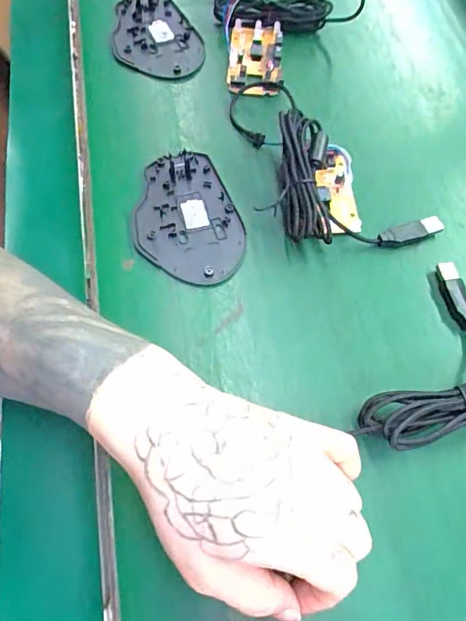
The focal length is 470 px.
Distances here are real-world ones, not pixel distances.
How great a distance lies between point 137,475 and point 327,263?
0.628 ft

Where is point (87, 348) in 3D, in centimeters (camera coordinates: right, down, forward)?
(-6.7, 1.7, 21.5)

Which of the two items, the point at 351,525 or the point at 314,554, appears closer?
the point at 314,554

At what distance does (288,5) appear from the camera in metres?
0.419

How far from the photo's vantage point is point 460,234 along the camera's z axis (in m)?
0.335

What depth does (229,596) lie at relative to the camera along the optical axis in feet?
0.670

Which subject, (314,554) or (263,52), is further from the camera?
(263,52)

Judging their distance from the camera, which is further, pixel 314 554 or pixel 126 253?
pixel 126 253

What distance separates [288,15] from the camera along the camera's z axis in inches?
16.72

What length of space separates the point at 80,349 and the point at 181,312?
0.307ft

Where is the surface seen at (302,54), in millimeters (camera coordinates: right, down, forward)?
(62, -231, 423)

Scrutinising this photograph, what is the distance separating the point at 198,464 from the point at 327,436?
0.262 feet

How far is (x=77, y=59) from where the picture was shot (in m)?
0.412

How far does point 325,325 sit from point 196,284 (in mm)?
88

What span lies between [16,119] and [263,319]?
0.837ft

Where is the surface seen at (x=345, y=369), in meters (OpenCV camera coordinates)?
(0.069, 0.036, 0.287)

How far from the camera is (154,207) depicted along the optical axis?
332 millimetres

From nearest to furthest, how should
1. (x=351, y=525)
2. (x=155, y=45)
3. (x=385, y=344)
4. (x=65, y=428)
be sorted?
1. (x=351, y=525)
2. (x=65, y=428)
3. (x=385, y=344)
4. (x=155, y=45)

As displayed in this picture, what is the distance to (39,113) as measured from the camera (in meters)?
0.370

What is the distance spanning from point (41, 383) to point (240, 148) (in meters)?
0.237

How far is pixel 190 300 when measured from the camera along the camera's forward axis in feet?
0.999

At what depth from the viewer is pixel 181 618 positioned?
0.238m

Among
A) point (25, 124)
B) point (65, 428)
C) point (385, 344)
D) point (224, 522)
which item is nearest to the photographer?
point (224, 522)
